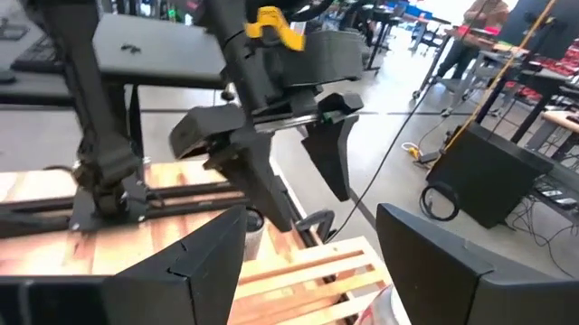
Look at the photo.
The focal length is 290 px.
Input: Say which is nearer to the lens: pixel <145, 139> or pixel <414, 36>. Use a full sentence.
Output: In the comparison between pixel <145, 139> and pixel <414, 36>, the closer to the camera is pixel <145, 139>.
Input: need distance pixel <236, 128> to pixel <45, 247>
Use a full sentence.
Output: From pixel <236, 128> to pixel <45, 247> it is 0.52 metres.
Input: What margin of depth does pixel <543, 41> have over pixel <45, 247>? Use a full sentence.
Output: Depth-wise, pixel <543, 41> exceeds pixel <45, 247> by 1.74 metres.
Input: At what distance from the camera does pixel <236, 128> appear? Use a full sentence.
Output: Pixel <236, 128> lies at roughly 0.19 metres from the camera.
